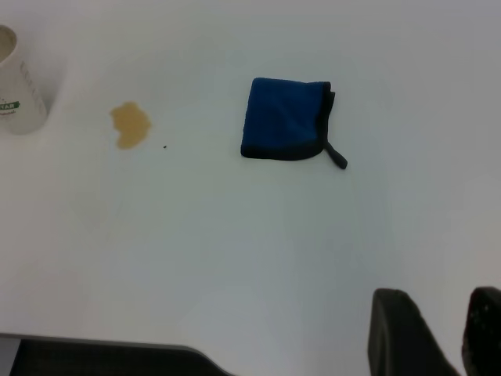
Rotate this picture by 180°. Which side is the stain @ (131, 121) on relative to the cup, left or right? -> Left
After flipping this image so left swaps with right, is the cup on the right or left? -> Right
Say someone nudges the stain straight away from the middle of the picture. Would it slide right or left? -> Left
